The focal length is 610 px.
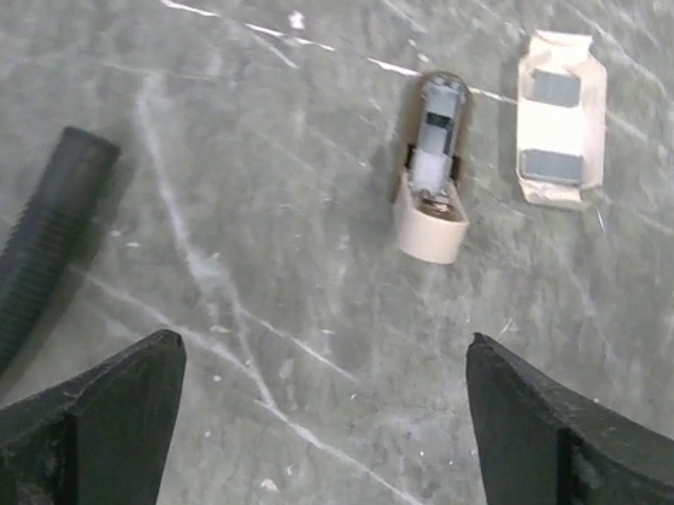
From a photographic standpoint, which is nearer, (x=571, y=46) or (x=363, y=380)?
(x=363, y=380)

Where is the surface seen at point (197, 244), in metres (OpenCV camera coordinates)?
(-0.060, -0.003, 0.266)

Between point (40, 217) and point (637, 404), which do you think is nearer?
point (40, 217)

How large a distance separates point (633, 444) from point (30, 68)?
0.926 ft

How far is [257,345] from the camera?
0.858 feet

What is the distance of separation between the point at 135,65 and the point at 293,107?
73 millimetres

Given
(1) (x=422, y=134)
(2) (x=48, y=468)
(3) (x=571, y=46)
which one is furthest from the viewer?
(3) (x=571, y=46)

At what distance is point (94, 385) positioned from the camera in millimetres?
102

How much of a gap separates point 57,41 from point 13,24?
0.82 inches

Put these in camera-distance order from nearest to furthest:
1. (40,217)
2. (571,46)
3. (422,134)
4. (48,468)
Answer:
(48,468) → (40,217) → (422,134) → (571,46)

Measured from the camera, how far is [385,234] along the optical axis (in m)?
0.272

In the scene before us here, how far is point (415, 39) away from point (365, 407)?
170mm

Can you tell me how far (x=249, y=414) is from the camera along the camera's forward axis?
0.257 meters

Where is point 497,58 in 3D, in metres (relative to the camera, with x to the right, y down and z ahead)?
(0.076, -0.091, 0.288)

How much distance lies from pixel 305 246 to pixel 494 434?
0.533 ft

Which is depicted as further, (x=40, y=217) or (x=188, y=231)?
(x=188, y=231)

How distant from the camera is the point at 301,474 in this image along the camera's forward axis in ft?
0.836

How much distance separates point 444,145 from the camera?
0.261m

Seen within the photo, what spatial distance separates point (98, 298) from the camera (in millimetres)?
260

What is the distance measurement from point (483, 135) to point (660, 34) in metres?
0.105

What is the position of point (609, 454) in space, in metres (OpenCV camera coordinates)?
(0.033, 0.025, 0.073)

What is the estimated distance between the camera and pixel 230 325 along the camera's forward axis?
0.860ft

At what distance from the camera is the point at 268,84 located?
0.279 m
